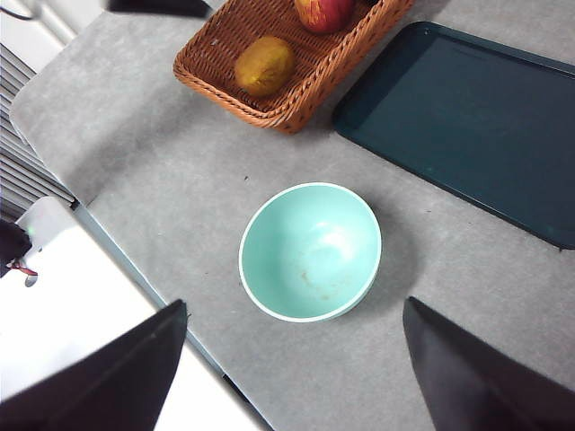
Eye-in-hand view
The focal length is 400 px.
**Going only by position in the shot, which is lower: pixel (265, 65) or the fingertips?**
In the shot, the fingertips appear lower than pixel (265, 65).

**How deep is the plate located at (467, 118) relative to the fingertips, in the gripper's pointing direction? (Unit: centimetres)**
28.9 centimetres in the pointing direction.

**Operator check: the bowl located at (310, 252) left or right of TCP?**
Right.

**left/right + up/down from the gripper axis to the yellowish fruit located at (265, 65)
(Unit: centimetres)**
It's 3.2 centimetres to the left and 6.3 centimetres up in the gripper's frame.

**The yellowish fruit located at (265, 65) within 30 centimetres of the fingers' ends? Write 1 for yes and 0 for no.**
0

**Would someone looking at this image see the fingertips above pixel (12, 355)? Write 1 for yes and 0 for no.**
1.

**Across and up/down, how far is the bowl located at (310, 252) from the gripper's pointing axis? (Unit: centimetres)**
To center the bowl located at (310, 252) on the tool axis, the gripper moves 1.5 centimetres to the right and 10.1 centimetres down.

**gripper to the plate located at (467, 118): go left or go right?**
Confirmed: right.

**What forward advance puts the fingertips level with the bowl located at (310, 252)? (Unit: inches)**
About 9.4 inches along the axis.

